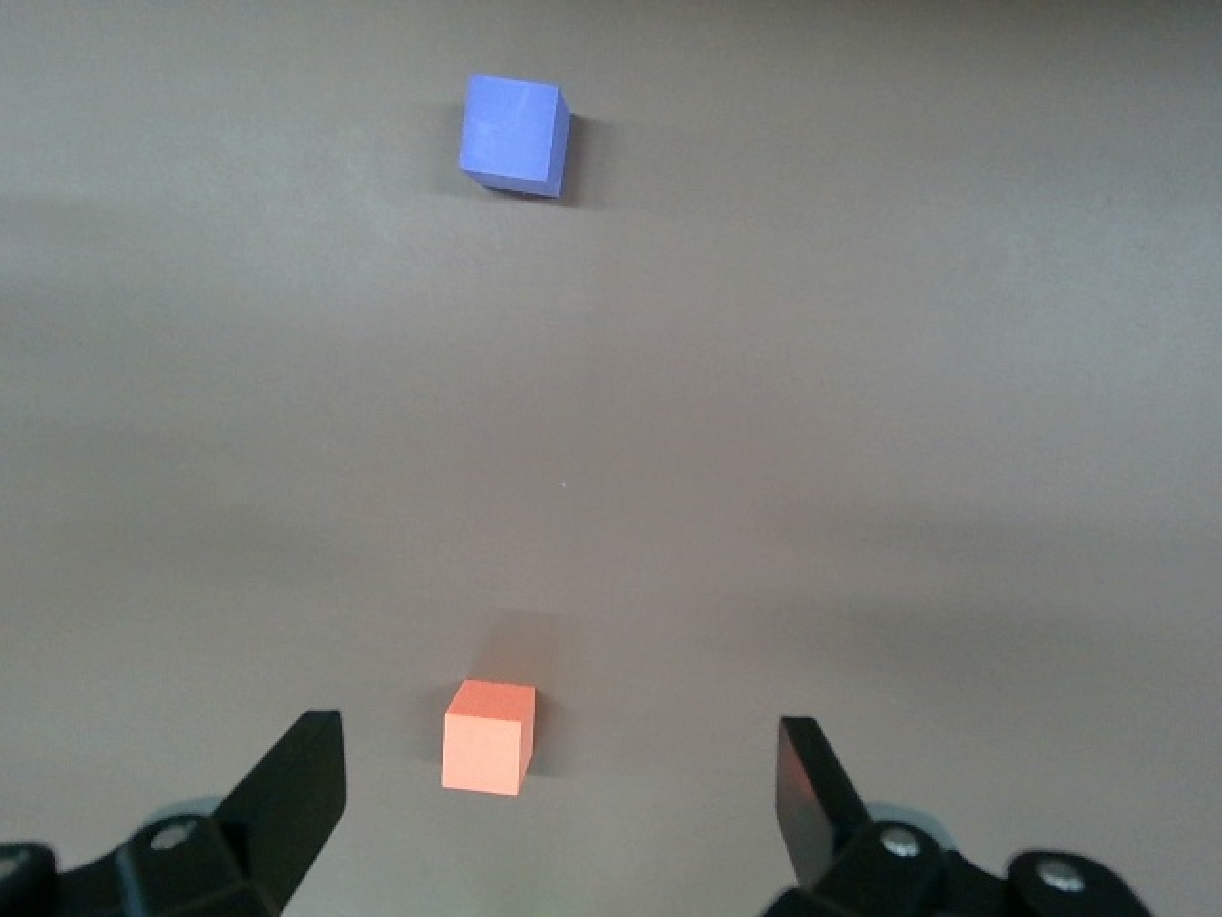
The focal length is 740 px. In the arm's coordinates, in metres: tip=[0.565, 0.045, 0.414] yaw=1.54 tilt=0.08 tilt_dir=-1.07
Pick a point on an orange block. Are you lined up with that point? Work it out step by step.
Orange block: pixel (489, 717)
Going straight down, the gripper lands at: (634, 453)
Error right in the picture ~ -0.112 m
Error up in the picture ~ -0.200 m
Picture right, in the arm's axes = (cos(yaw), sin(yaw)) = (cos(1.54), sin(1.54)) = (0.031, 1.000)
Picture up, in the arm's axes = (-sin(yaw), cos(yaw)) = (-1.000, 0.031)
Move = error right * picture right + error up * picture up = -0.112 * (0.031, 1.000) + (-0.200) * (-1.000, 0.031) = (0.197, -0.118) m
Goal = tip + move = (0.565, 0.045) + (0.197, -0.118) = (0.762, -0.073) m
Length of the move = sqrt(0.197**2 + (-0.118)**2) = 0.230 m
Lined up (within 0.02 m)? 0.230 >= 0.02, so no
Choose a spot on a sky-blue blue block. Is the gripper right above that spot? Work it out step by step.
Sky-blue blue block: pixel (516, 123)
Going straight down, the gripper lands at: (634, 453)
Error right in the picture ~ -0.072 m
Error up in the picture ~ 0.227 m
Picture right, in the arm's axes = (cos(yaw), sin(yaw)) = (cos(1.54), sin(1.54)) = (0.031, 1.000)
Picture up, in the arm's axes = (-sin(yaw), cos(yaw)) = (-1.000, 0.031)
Move = error right * picture right + error up * picture up = -0.072 * (0.031, 1.000) + 0.227 * (-1.000, 0.031) = (-0.229, -0.065) m
Goal = tip + move = (0.565, 0.045) + (-0.229, -0.065) = (0.336, -0.020) m
Length of the move = sqrt((-0.229)**2 + (-0.065)**2) = 0.238 m
Lined up (within 0.02 m)? 0.238 >= 0.02, so no
